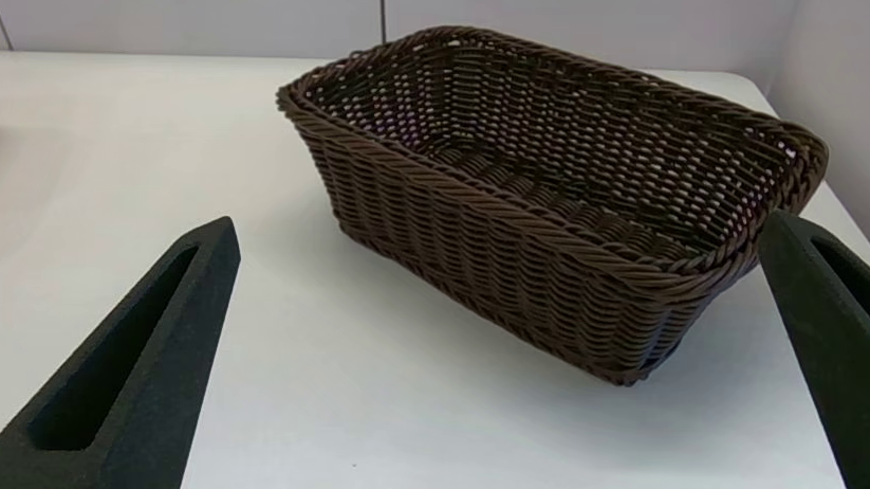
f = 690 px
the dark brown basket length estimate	0.271 m
